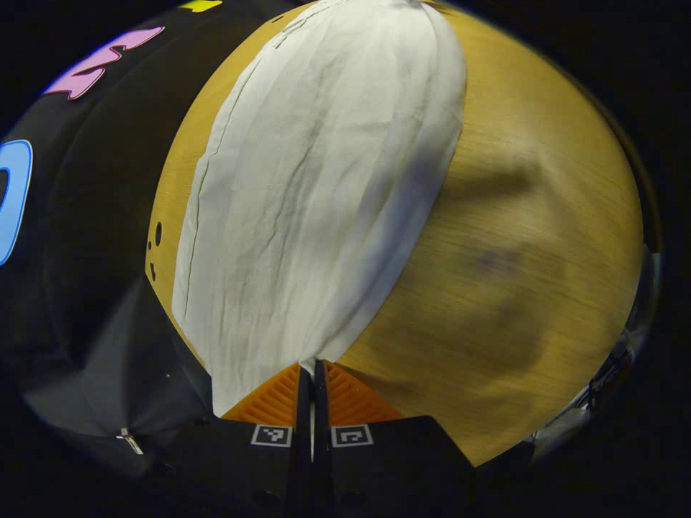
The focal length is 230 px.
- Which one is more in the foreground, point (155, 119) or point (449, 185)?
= point (449, 185)
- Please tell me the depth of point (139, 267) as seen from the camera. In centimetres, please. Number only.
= 46.2
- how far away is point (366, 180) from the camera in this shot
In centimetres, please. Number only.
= 13.0
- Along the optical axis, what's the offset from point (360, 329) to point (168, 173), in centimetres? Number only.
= 26.6
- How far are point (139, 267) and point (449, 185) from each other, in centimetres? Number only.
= 73.0
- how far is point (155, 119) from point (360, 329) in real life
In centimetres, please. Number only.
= 68.3
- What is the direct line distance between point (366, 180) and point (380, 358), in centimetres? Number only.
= 12.1
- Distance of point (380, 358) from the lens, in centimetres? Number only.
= 12.7
